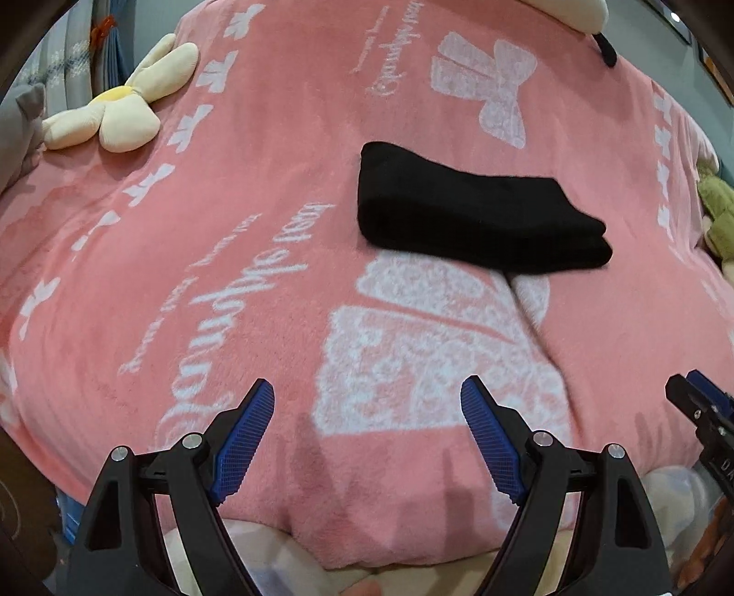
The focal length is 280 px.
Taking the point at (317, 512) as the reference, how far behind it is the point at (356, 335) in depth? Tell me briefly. The point at (356, 335) sits 5.5 cm further back.
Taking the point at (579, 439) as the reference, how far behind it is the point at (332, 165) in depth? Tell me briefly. The point at (332, 165) sits 23.7 cm further back.
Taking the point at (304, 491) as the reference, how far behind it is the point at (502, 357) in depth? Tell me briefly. The point at (502, 357) sits 5.7 cm further back.
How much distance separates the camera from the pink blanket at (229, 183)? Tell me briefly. The pink blanket at (229, 183) sits about 35.0 cm away.
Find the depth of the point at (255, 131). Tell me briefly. It's 39.0 cm away.
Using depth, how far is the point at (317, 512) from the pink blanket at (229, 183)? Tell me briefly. About 40.9 cm, straight-line.
